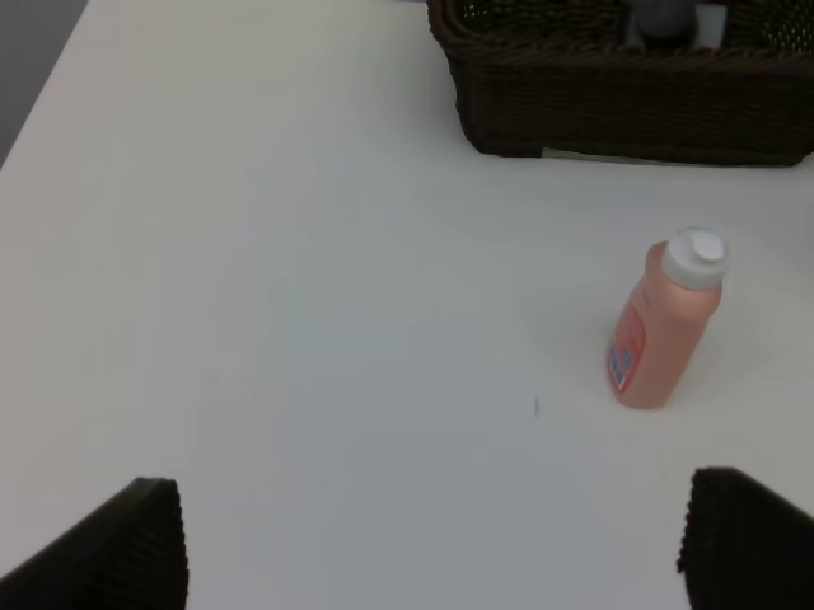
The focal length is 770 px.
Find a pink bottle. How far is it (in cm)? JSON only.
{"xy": [663, 333], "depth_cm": 35.5}
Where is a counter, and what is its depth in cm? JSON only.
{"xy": [317, 254], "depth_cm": 47.7}
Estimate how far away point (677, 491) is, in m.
0.384
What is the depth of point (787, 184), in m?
0.521
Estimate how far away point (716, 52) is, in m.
0.442
